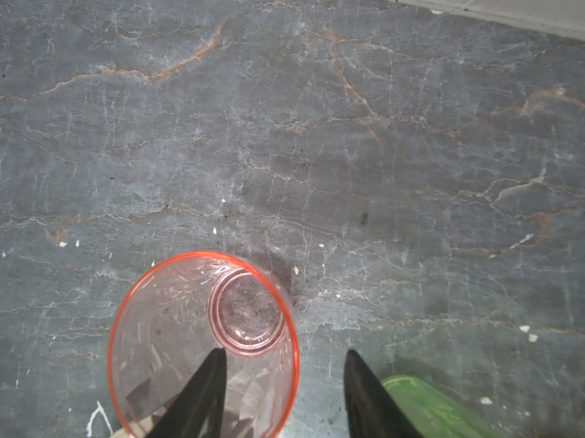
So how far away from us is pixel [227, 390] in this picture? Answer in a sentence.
I'd say 17.9 cm.
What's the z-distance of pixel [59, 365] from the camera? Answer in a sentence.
Pixel [59, 365] sits about 19.9 cm away.
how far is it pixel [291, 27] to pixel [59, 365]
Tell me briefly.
Close to 32.9 cm.
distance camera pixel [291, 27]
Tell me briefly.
Maybe 21.3 cm.
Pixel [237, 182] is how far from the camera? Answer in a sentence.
The camera is 20.2 cm from pixel [237, 182].
